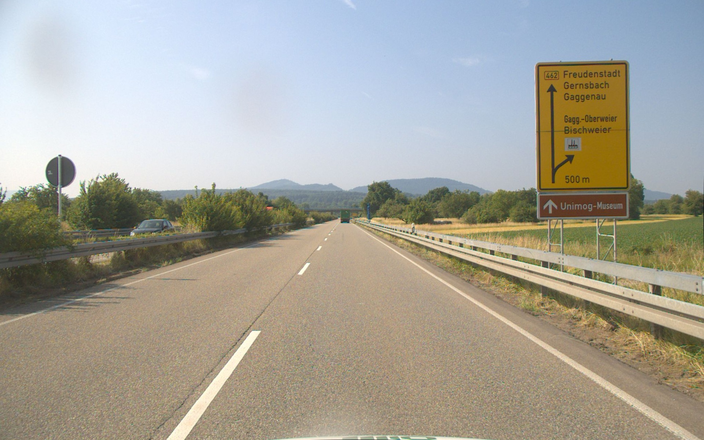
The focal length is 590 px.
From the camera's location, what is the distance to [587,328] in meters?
9.05

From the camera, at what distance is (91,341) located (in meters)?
7.27

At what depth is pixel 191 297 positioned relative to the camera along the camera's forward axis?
36.8ft

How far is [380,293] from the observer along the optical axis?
489 inches

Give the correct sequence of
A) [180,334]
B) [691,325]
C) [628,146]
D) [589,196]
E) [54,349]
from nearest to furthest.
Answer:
[691,325] < [54,349] < [180,334] < [628,146] < [589,196]

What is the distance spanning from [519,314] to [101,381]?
6.61 m

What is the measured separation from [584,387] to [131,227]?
52768mm

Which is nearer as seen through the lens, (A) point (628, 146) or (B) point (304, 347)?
(B) point (304, 347)

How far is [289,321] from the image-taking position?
884 centimetres

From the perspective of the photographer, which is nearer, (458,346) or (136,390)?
(136,390)

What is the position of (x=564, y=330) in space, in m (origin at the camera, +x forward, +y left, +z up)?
(8.41, -2.94, -1.55)

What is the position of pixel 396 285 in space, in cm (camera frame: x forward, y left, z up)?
(1402, -93, -154)

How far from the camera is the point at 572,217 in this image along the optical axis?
1545 cm

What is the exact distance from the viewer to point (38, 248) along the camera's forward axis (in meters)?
12.6

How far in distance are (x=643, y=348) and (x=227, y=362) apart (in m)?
5.05

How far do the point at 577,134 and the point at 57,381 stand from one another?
13.6 m

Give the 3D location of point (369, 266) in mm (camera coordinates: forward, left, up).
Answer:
(19468, -365, -1559)

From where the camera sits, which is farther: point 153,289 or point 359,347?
point 153,289

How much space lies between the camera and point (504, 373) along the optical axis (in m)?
5.97

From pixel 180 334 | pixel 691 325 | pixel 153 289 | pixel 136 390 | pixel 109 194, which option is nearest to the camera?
pixel 136 390

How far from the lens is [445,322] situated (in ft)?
28.9

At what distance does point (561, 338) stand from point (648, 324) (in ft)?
3.47

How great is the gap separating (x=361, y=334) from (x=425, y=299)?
3.82m
